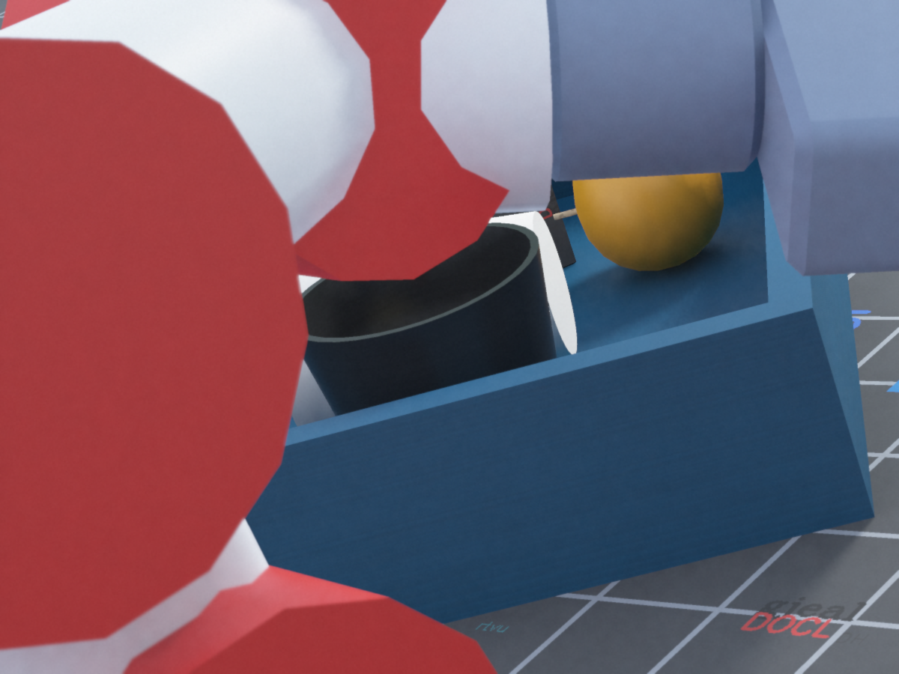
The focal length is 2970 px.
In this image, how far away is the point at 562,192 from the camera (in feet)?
4.348

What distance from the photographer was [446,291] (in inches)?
41.64

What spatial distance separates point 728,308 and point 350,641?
2.166 feet

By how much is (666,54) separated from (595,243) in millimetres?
465

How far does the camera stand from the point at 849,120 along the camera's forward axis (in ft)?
2.266

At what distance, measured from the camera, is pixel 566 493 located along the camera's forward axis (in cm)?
95.4

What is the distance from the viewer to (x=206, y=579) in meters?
0.500

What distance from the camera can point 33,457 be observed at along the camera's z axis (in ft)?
1.497

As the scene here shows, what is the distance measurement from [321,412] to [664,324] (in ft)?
0.469

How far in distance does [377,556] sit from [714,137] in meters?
0.278

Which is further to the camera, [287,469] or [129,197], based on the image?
[287,469]

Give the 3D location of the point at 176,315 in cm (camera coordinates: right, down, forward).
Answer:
(-4.3, -0.3, 47.0)

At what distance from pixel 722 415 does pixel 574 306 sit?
26.3cm

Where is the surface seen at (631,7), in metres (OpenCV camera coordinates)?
(0.044, -0.080, 0.726)

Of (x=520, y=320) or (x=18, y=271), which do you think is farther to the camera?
(x=520, y=320)

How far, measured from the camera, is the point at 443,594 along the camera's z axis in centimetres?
97.2

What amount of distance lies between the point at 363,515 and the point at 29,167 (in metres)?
0.520

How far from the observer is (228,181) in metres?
0.474

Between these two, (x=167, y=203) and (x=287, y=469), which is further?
(x=287, y=469)

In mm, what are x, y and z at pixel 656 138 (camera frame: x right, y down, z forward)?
(51, -49, 733)

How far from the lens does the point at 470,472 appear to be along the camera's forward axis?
954 mm
